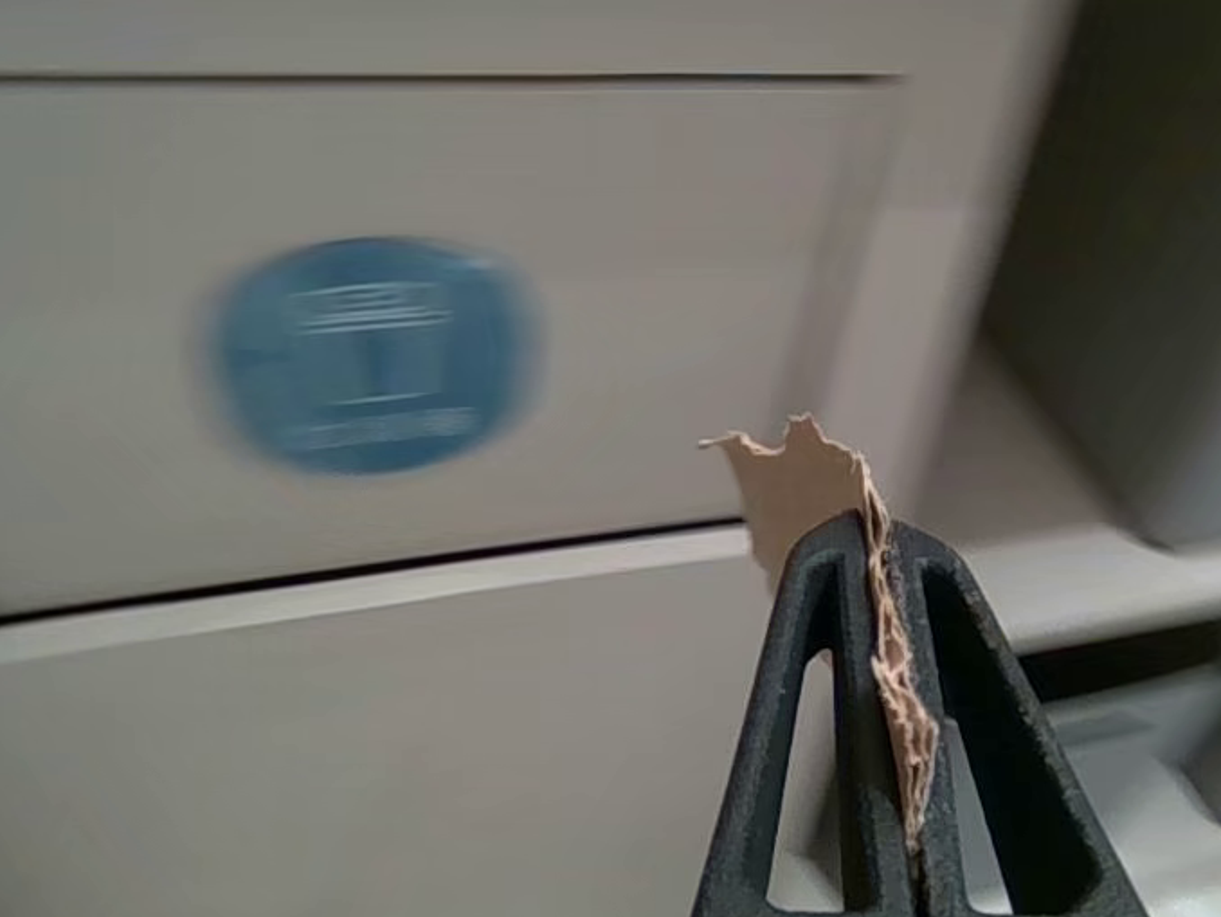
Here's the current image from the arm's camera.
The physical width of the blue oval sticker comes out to 10 centimeters.
